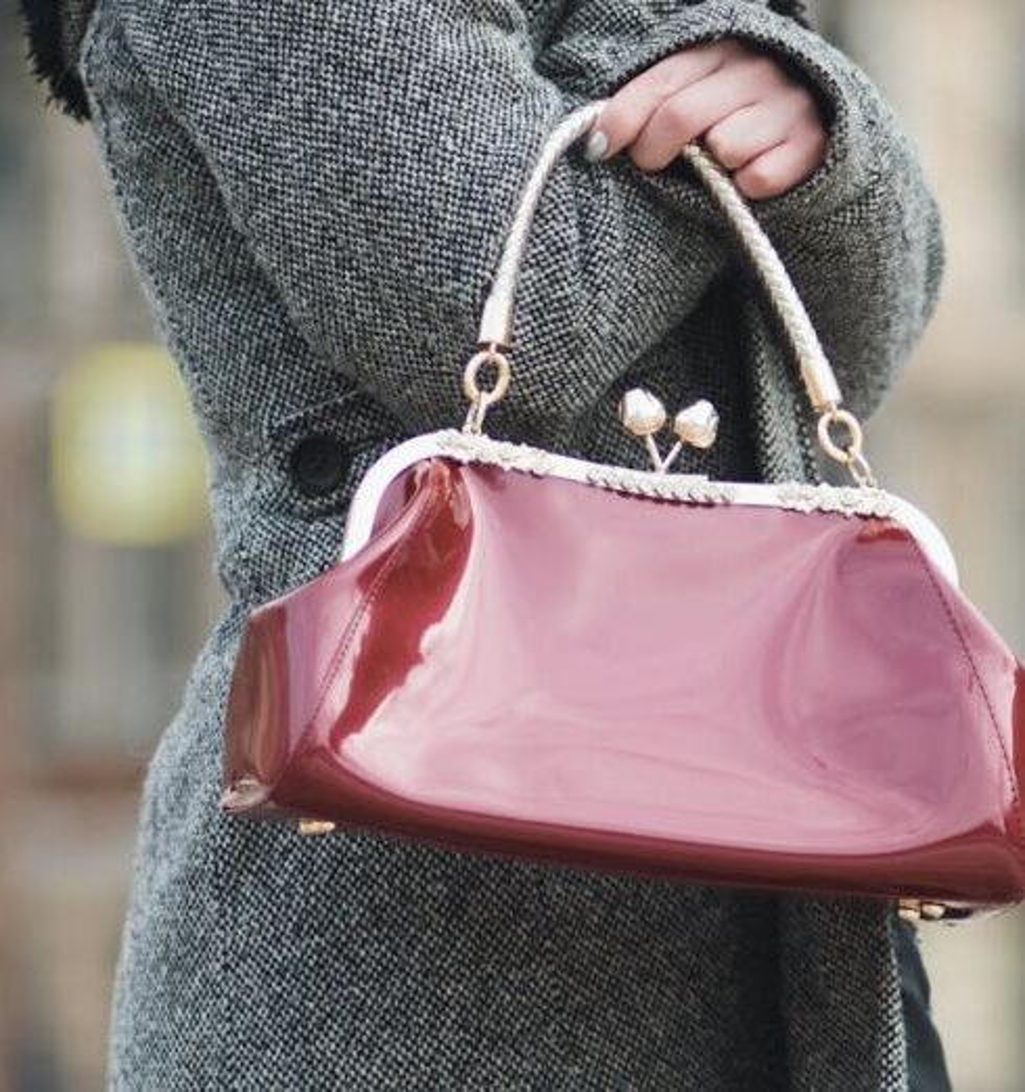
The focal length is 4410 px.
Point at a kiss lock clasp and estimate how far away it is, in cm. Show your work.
Pixel: (655, 419)
Edges: (620, 413), (716, 434)
Span in the image = √((716 - 620)² + (434 - 413)²) = 98 px
Physical span ≈ 3.6 cm
Depth = focal length · physical span / span in the image = 4410 · 3.6 / 98 = 162.0 cm
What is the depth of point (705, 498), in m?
1.587
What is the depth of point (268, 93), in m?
1.637
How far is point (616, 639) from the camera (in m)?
1.556
